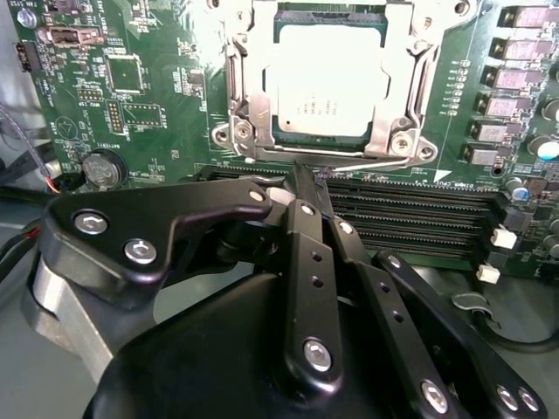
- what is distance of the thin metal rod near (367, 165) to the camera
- The camera's distance to the thin metal rod near (367, 165) comes out to 15.7 cm.
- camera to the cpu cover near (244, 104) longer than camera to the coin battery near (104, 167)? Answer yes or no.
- no
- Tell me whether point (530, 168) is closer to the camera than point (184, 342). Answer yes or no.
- no
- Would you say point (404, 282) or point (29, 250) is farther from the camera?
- For point (404, 282) versus point (29, 250), the deeper object is point (29, 250).
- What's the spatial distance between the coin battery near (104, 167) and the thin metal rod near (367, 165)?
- Taking depth into account, the coin battery near (104, 167) and the thin metal rod near (367, 165) are 13.3 cm apart.
